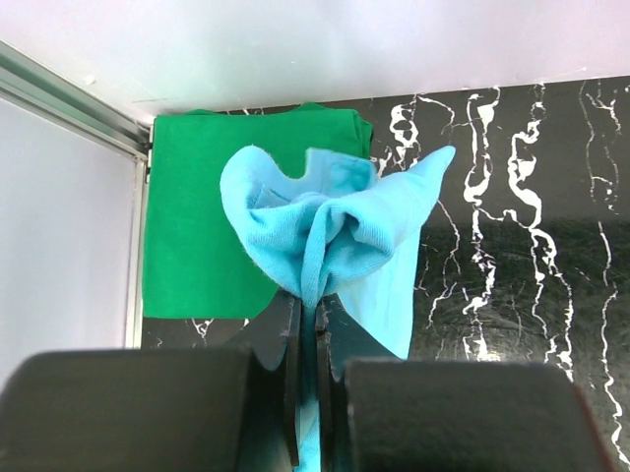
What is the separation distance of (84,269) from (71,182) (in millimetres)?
88

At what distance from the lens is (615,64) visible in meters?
0.32

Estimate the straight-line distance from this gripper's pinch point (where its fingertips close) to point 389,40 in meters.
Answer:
0.23

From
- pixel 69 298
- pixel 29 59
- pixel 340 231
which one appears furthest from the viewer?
pixel 69 298

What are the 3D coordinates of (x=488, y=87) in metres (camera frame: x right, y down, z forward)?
(0.162, -0.144, 0.358)

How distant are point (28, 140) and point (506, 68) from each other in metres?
0.42

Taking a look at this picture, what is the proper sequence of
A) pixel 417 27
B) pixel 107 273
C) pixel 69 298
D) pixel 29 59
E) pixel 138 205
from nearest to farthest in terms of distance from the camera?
pixel 417 27, pixel 29 59, pixel 69 298, pixel 107 273, pixel 138 205

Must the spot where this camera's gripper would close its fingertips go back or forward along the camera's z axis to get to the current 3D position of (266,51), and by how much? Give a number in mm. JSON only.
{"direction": "forward", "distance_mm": 156}

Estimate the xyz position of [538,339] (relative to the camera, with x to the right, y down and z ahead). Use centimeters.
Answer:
(18.9, 8.5, 32.3)

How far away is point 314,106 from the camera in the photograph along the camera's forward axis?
381 millimetres

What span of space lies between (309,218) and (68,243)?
1.112ft

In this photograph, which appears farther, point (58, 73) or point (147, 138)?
point (147, 138)

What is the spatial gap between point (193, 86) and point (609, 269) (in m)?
0.40

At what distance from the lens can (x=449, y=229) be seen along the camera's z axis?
0.35 metres

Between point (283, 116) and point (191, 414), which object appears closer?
point (191, 414)

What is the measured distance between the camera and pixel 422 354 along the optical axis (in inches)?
13.43

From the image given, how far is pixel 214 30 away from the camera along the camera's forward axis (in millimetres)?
279

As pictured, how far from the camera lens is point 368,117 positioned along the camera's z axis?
37.8cm

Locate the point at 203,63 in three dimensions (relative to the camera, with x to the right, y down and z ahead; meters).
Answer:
(-0.095, -0.148, 0.320)

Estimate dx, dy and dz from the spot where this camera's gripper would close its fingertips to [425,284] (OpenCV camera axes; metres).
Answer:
(0.101, 0.022, 0.199)

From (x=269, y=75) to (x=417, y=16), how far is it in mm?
135

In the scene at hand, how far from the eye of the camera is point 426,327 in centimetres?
34.3

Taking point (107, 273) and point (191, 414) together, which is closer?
point (191, 414)

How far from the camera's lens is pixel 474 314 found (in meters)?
0.34

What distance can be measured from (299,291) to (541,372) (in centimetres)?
9.1

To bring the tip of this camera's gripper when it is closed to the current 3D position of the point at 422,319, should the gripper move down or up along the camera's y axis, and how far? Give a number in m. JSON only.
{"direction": "down", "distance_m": 0.052}

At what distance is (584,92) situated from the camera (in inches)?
13.40
